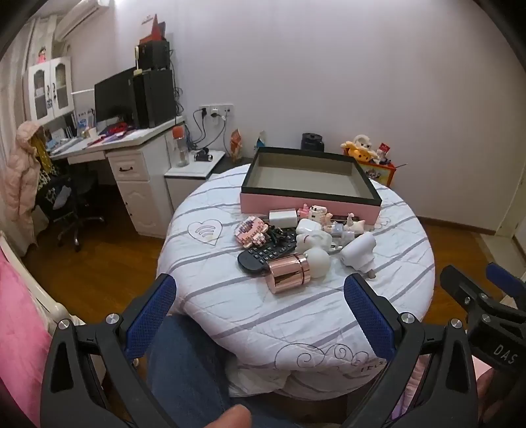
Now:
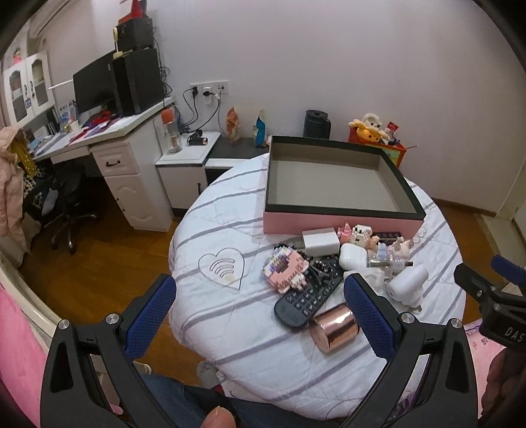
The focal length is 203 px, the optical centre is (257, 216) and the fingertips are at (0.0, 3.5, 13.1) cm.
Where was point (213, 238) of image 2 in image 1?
[201, 213]
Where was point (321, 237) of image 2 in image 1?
[283, 213]
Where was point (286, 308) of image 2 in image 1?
[247, 257]
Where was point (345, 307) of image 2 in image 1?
[292, 256]
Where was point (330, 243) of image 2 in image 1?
[289, 217]
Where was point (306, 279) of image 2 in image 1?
[265, 238]
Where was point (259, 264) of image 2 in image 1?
[233, 230]
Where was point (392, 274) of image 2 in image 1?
[344, 244]
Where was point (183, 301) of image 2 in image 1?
[172, 252]
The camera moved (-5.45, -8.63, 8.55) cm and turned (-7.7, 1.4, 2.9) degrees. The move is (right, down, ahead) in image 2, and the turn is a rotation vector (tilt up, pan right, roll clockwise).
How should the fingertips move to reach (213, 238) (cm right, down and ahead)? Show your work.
In image 1: (201, 213)
Lens distortion: small
With the camera's turn undone = (201, 213) rotated by (7.7, -1.4, -2.9) degrees = (194, 188)
Disparity in y = 188 - 238 = -50 px
Pixels from centre = 188 - 216 = -28 px
Depth = (focal length * move down - pixels from centre * move ahead) / disparity = (203 * (-8.63) - (-28) * 8.55) / (-50) = (-1751.89 - (-239.4)) / (-50) = -1512.49 / (-50) = 30.2 cm
Right of the camera ≈ -6.8 cm
Down from the camera ≈ 3.3 cm
From the fingertips = (right, down, depth) - fingertips = (-6.8, 3.3, 30.2) - (0.0, 3.5, 13.1) = (-6.8, -0.2, 17.1) cm
Would the fingertips close on that exact spot? no
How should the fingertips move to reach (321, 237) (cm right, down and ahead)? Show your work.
In image 1: (283, 213)
Lens distortion: small
With the camera's turn undone = (283, 213) rotated by (7.7, -1.4, -2.9) degrees = (277, 184)
Disparity in y = 184 - 237 = -53 px
Pixels from centre = 184 - 216 = -32 px
Depth = (focal length * move down - pixels from centre * move ahead) / disparity = (203 * (-8.63) - (-32) * 8.55) / (-53) = (-1751.89 - (-273.6)) / (-53) = -1478.29 / (-53) = 27.9 cm
Right of the camera ≈ 9.0 cm
Down from the camera ≈ 3.0 cm
From the fingertips = (right, down, depth) - fingertips = (9.0, 3.0, 27.9) - (0.0, 3.5, 13.1) = (9.0, -0.5, 14.8) cm
Would the fingertips close on that exact spot? no
